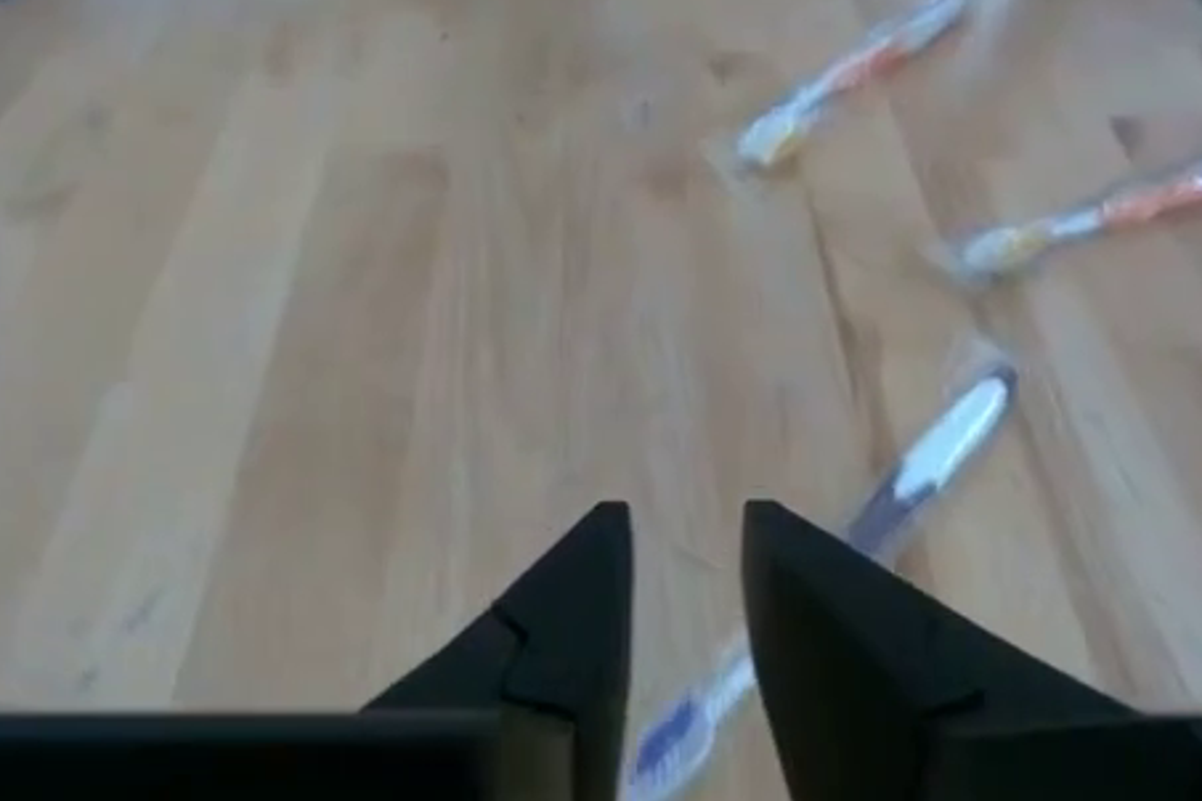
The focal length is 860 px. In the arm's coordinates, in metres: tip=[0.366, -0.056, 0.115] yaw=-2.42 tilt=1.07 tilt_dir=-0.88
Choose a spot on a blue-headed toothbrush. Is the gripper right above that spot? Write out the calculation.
Blue-headed toothbrush: pixel (914, 462)
Spot straight below the gripper: (622, 797)
Offset right in the picture ≈ 0.087 m
Offset up in the picture ≈ 0.090 m
Picture right, in the arm's axes = (cos(yaw), sin(yaw)) = (cos(-2.42), sin(-2.42)) = (-0.751, -0.661)
Picture up, in the arm's axes = (-sin(yaw), cos(yaw)) = (0.661, -0.751)
Move = offset right · picture right + offset up · picture up = 0.087 · (-0.751, -0.661) + 0.090 · (0.661, -0.751) = (-0.006, -0.125) m
Goal = tip + move = (0.366, -0.056) + (-0.006, -0.125) = (0.360, -0.181) m
Length of the move = √((-0.006)² + (-0.125)²) = 0.125 m
Lined up (within 0.02 m)? 0.125 ≥ 0.02, so no
